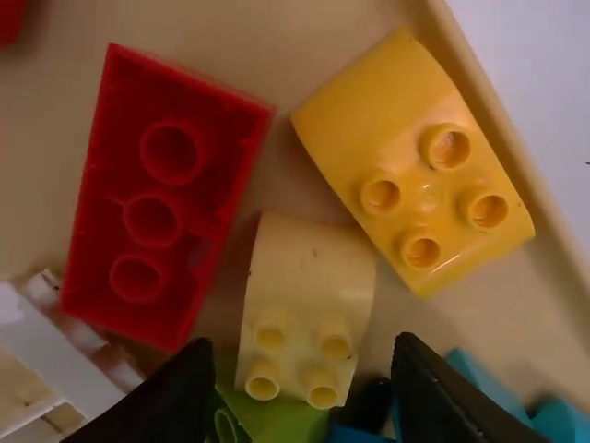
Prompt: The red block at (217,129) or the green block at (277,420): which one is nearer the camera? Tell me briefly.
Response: The red block, I think.

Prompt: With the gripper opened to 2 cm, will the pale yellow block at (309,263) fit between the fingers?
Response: no

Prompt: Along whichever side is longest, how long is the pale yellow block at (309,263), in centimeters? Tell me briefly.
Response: Around 5.0 cm long.

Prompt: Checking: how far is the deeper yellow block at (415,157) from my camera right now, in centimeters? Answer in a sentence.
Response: I'd say 7.5 cm.

